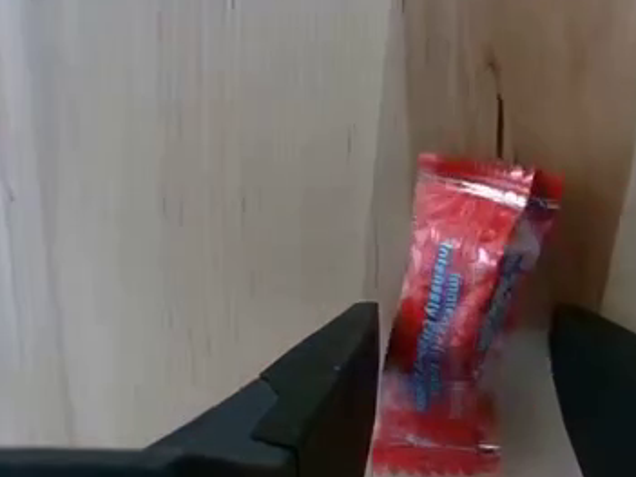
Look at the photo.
1. Compute the depth of the red candy near [455, 332] in camera coordinates.
Roughly 0.086m
2. How far is the worktop near [109, 169] from where the picture was taken?
Roughly 0.112m
3. What is the distance between the camera and the point at [370, 162]?
Roughly 0.095m
4. I need to know which is nearer the camera, the point at [296, 220] or the point at [48, 372].
The point at [296, 220]
5. If I'm looking through this camera, how far away is the point at [158, 124]?
Roughly 0.106m
6. The point at [189, 272] is less than 0.2m from camera, true? Yes or no?
Yes
7. Depth estimate for the point at [131, 95], please.
Roughly 0.106m
8. What's the camera's distance to the point at [285, 211]?
Roughly 0.103m
